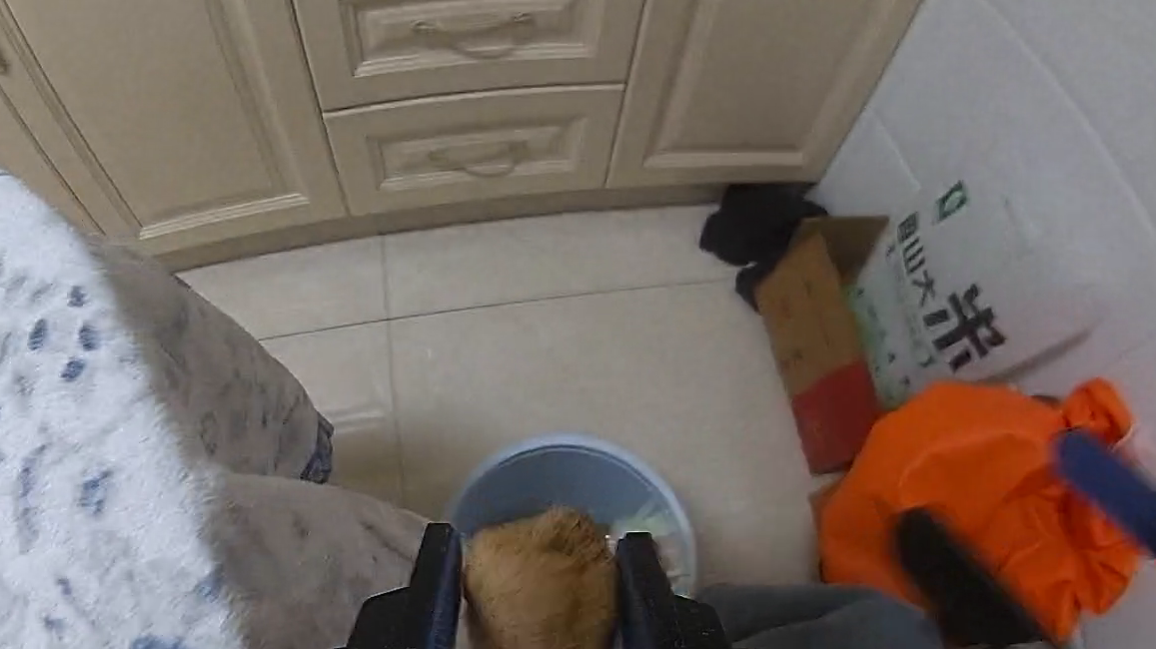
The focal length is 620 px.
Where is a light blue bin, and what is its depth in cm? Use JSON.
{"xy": [521, 470], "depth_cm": 63.6}
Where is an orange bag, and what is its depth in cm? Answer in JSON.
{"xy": [981, 470], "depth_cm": 46.5}
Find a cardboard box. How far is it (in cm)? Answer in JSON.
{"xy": [822, 331], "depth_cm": 79.6}
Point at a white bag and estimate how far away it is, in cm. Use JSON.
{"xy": [961, 312], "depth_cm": 56.7}
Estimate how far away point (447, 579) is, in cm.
10.4
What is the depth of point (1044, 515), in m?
0.485
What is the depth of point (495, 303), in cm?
95.7
